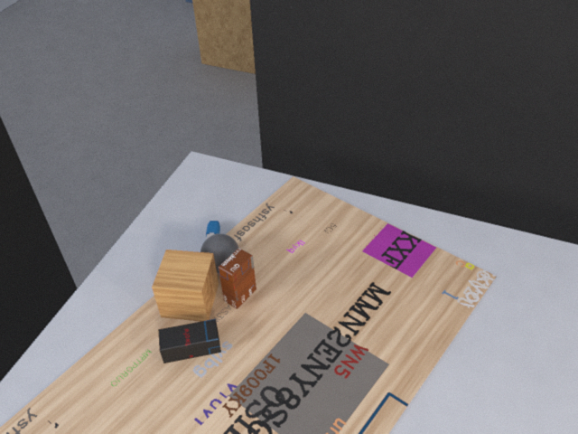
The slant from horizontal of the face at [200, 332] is 0 deg.
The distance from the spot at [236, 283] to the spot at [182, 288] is 5.2 centimeters.
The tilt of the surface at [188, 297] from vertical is 0 deg.
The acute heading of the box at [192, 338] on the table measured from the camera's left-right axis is 12 deg.
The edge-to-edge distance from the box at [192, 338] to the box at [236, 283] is 3.2 centimeters.
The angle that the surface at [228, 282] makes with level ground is 90 deg.
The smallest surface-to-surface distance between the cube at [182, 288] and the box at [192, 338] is 1.4 centimeters.
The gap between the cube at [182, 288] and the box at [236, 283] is 1.1 centimeters.
